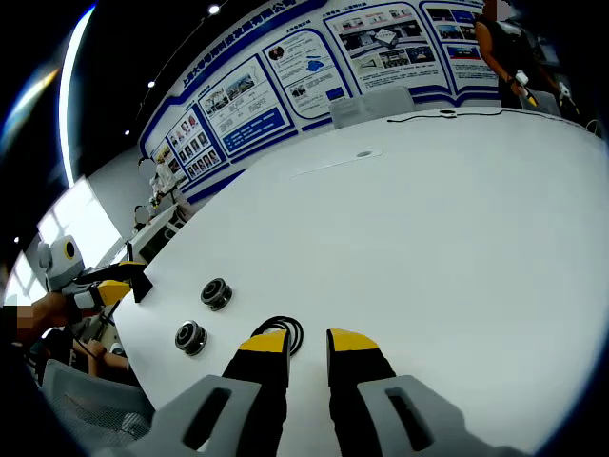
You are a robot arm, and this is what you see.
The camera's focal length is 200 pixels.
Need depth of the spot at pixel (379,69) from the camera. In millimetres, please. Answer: Approx. 1373 mm
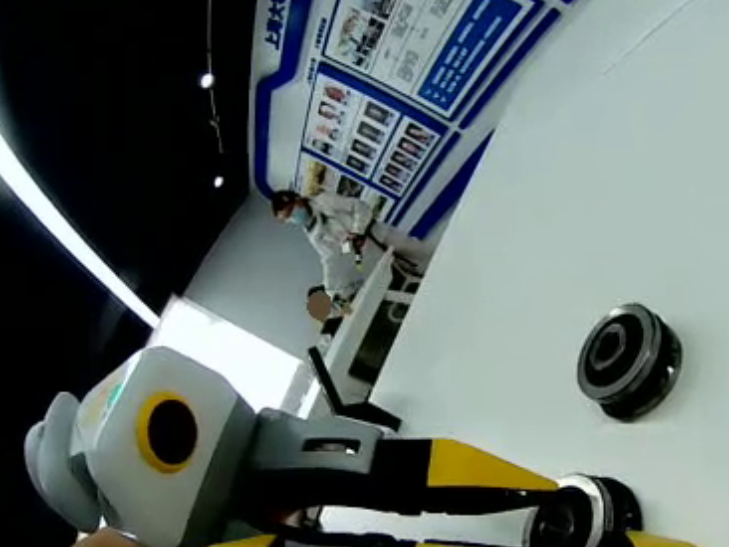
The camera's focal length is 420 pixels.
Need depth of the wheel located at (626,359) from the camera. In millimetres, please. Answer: Approx. 125 mm
